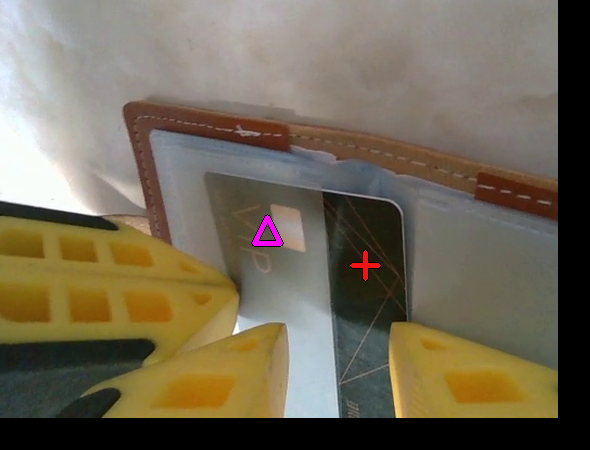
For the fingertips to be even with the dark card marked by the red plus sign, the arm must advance 0.005 m.
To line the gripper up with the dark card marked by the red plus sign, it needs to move 0.005 m to the right.
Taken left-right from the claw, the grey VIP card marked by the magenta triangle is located 0.018 m to the left.
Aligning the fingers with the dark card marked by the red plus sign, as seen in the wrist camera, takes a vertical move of 0.017 m up.
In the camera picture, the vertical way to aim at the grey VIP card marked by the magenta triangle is up.
